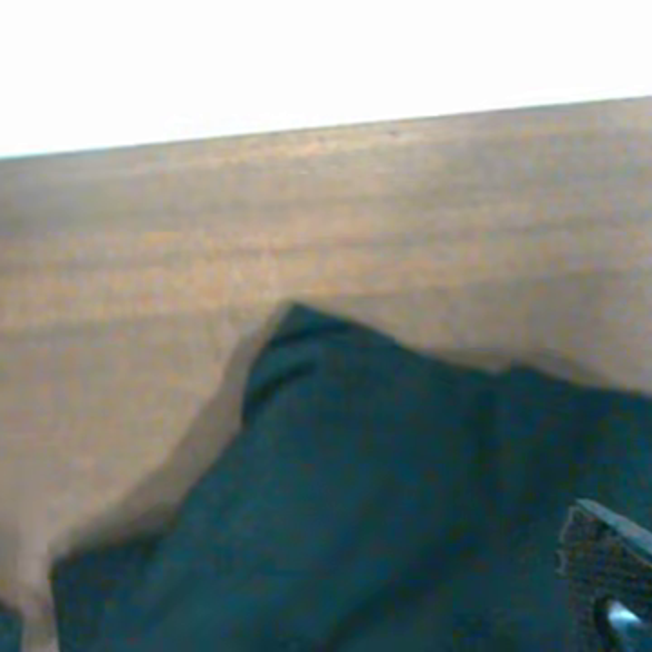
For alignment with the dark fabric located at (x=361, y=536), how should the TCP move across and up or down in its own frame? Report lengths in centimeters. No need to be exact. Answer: right by 5, then down by 18
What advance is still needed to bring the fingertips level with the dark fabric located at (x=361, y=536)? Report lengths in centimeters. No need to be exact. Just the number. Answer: 18
